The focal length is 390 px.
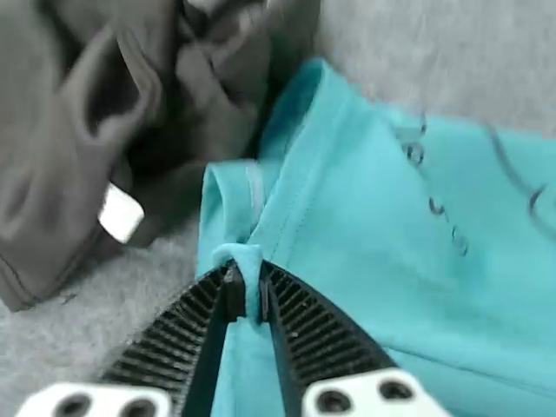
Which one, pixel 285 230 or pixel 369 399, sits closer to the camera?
pixel 369 399

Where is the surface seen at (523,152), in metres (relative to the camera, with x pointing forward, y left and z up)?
(0.171, -0.110, 0.023)

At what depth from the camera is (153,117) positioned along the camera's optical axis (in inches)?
5.42

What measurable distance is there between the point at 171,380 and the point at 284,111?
4.73 inches

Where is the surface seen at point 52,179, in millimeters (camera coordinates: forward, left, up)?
(146, 79, 9)

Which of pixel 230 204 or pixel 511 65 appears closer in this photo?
pixel 230 204

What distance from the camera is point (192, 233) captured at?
17.4 centimetres

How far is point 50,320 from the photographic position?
0.169m

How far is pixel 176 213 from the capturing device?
17.1cm

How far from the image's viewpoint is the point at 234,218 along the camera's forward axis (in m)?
0.146

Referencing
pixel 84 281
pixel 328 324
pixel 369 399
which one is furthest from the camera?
pixel 84 281

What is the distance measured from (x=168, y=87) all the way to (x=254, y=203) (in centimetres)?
5.2

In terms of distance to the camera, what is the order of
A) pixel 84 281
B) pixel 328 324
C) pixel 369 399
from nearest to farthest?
1. pixel 369 399
2. pixel 328 324
3. pixel 84 281

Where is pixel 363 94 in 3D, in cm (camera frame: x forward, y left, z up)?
(18.5, -4.4, 5.2)

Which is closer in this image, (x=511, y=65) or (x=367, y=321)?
(x=367, y=321)

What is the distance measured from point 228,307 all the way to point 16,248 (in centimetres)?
8.9

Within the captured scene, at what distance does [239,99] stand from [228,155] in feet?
0.074

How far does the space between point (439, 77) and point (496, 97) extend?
0.028 meters

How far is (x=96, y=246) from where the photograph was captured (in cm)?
17.3

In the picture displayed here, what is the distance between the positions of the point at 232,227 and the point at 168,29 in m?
0.071

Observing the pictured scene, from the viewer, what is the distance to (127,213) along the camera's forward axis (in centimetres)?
13.5

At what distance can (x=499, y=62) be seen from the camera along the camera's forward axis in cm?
18.9

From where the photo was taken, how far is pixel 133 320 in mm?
169
